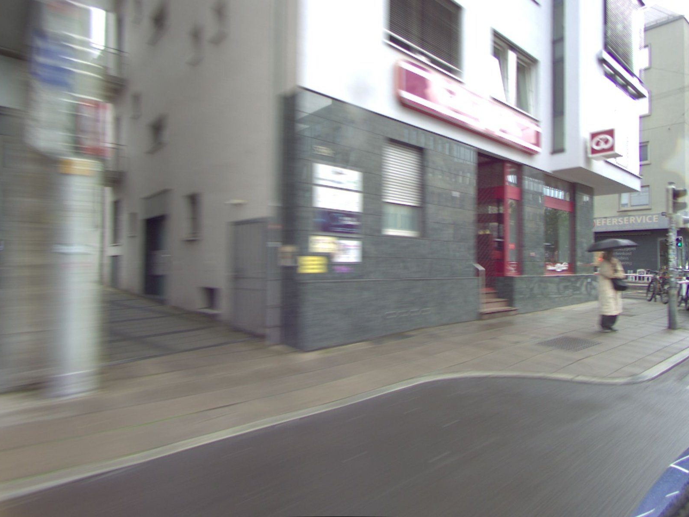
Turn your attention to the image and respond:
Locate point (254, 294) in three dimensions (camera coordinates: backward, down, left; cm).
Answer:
(-775, 62, 164)

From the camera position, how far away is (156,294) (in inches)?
509

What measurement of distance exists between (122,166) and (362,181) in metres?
11.2

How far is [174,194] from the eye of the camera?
35.9 ft

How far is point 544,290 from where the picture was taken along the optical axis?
467 inches

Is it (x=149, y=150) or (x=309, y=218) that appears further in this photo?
(x=149, y=150)

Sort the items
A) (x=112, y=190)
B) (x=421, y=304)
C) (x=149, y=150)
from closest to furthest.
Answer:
(x=421, y=304)
(x=149, y=150)
(x=112, y=190)

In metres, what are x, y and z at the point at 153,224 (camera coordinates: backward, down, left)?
(-13.10, -1.01, 5.89)

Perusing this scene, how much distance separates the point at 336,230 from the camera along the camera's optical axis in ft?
23.3

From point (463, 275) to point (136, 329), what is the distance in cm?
667

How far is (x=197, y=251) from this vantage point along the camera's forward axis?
32.0 feet

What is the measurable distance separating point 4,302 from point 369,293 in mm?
4981

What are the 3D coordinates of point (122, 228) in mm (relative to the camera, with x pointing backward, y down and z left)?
(-14921, -1004, 7812)

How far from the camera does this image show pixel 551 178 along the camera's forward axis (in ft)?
45.4

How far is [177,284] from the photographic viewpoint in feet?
35.0

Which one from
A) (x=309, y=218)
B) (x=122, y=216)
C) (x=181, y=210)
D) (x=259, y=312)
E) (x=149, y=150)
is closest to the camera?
(x=309, y=218)

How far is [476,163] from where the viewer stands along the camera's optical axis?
463 inches

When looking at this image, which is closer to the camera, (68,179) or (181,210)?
(68,179)

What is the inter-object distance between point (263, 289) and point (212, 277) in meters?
2.33

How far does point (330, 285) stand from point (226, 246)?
9.55 feet

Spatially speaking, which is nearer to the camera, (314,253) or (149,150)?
(314,253)

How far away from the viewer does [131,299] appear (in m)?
12.4

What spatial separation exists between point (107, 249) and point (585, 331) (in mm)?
16234
